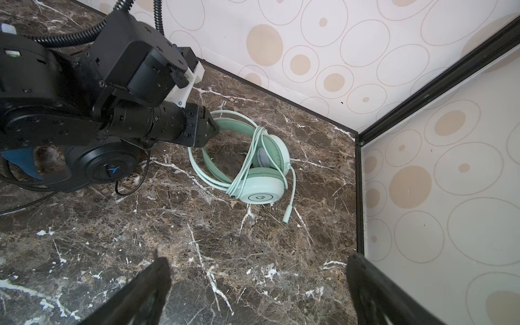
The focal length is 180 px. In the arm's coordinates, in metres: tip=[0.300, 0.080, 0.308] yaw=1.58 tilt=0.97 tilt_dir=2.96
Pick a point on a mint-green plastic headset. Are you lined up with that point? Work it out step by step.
Mint-green plastic headset: pixel (259, 185)
Spot straight below the gripper: (214, 262)
Offset right in the picture ~ 0.062 m
Offset up in the picture ~ 0.120 m
Picture right, in the arm's axes = (cos(yaw), sin(yaw)) = (cos(1.58), sin(1.58)) = (-0.009, 1.000)
Picture up, in the arm's axes = (-sin(yaw), cos(yaw)) = (-1.000, -0.009)
Move = offset right * picture right + offset up * picture up = 0.062 * (-0.009, 1.000) + 0.120 * (-1.000, -0.009) = (-0.121, 0.061) m
New position = tip + move = (0.300, 0.080) + (-0.121, 0.061) = (0.179, 0.141) m
Distance to move = sqrt((-0.121)**2 + 0.061**2) = 0.136 m
Lined up (within 0.02 m)? 0.136 >= 0.02, so no
